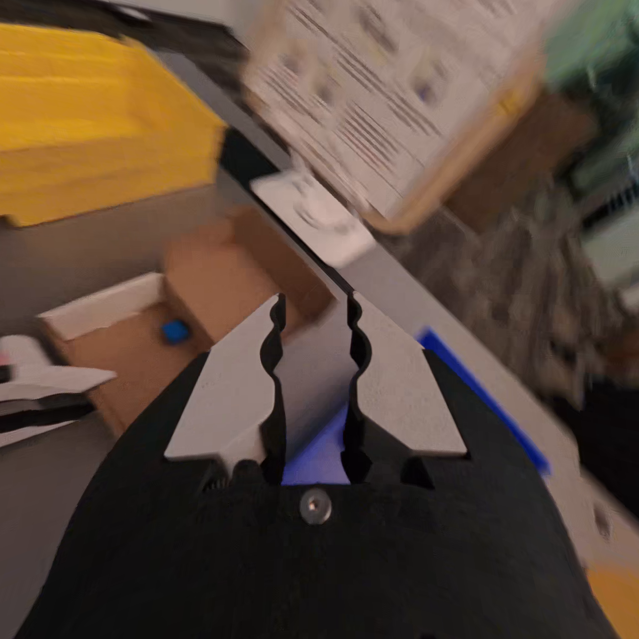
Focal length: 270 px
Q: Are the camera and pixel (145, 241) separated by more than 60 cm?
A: no
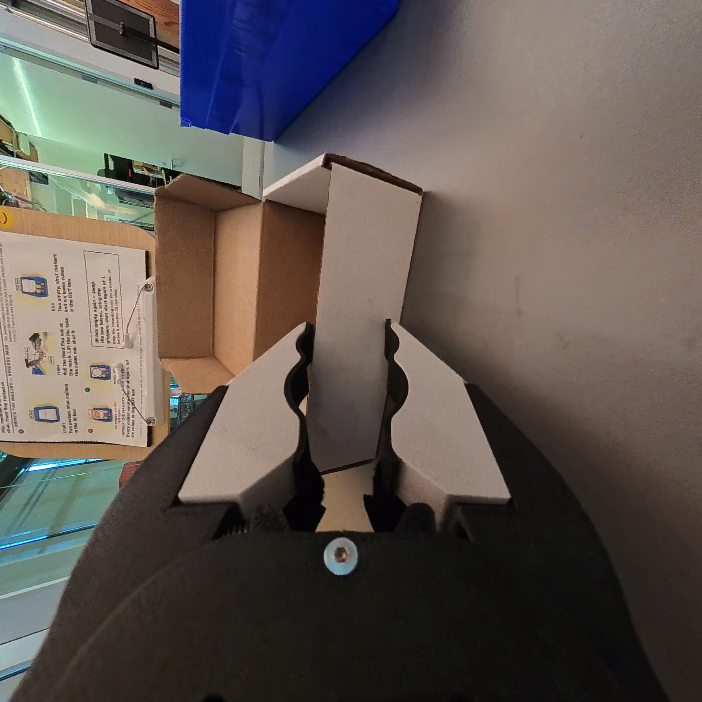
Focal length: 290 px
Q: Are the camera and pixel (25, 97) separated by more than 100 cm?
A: yes
